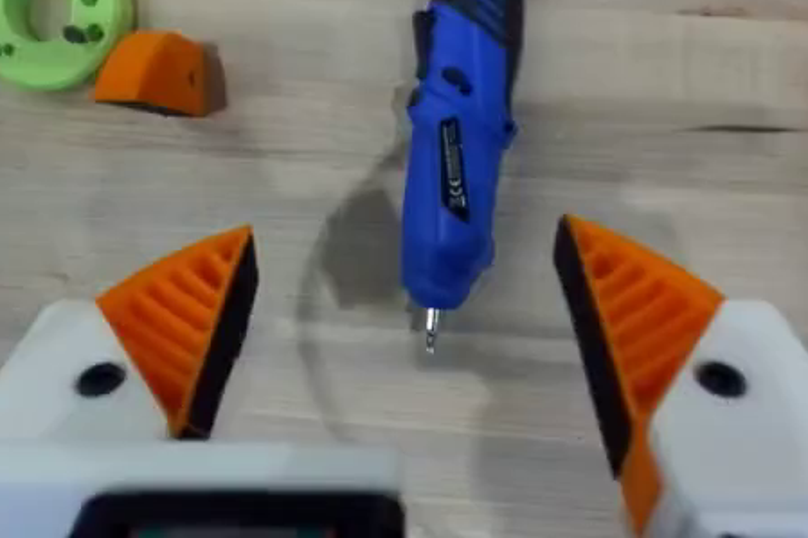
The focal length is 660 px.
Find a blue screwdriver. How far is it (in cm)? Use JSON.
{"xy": [468, 26], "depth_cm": 32.2}
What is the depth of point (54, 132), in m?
0.376
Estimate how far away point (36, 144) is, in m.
0.377
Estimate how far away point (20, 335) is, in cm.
38.5
